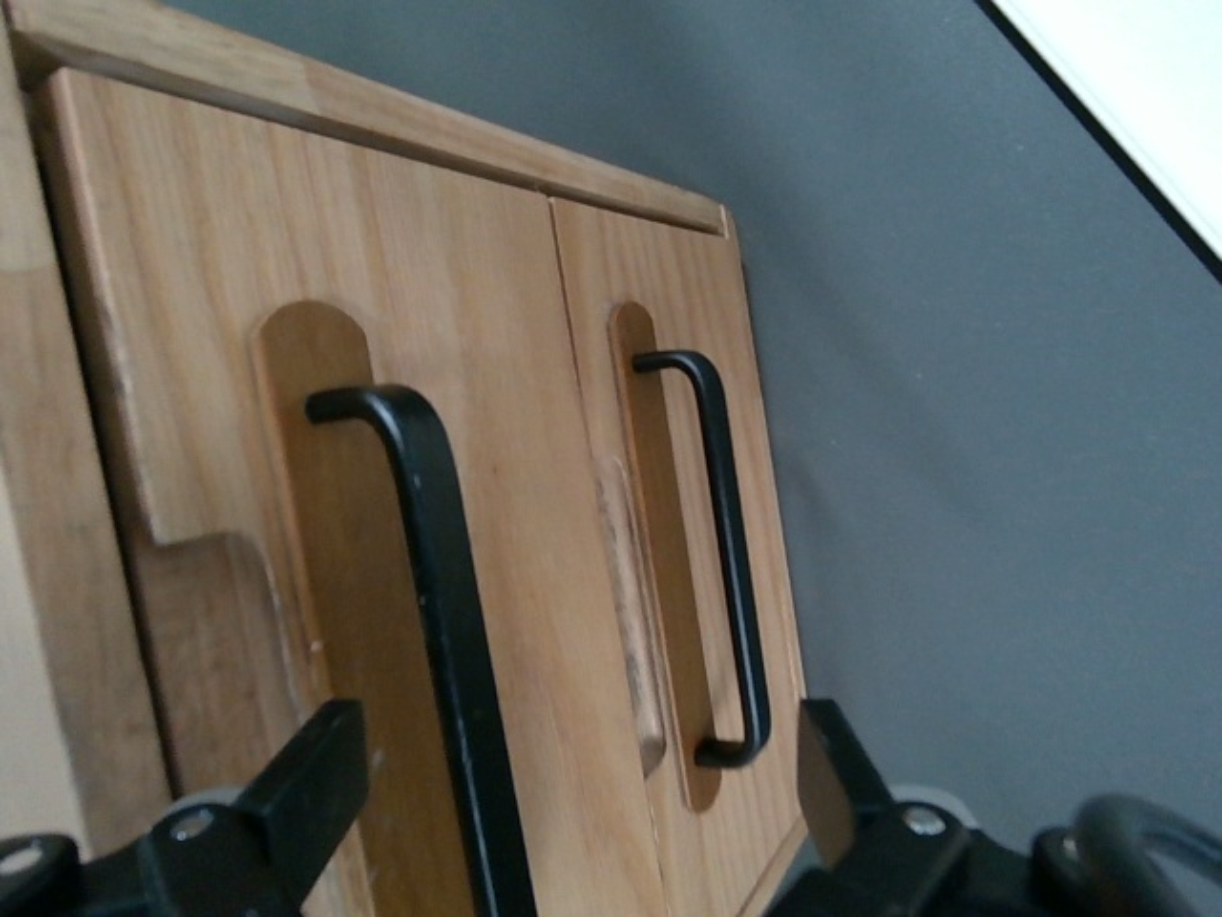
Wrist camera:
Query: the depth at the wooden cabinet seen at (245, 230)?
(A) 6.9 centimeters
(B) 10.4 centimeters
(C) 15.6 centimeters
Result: C
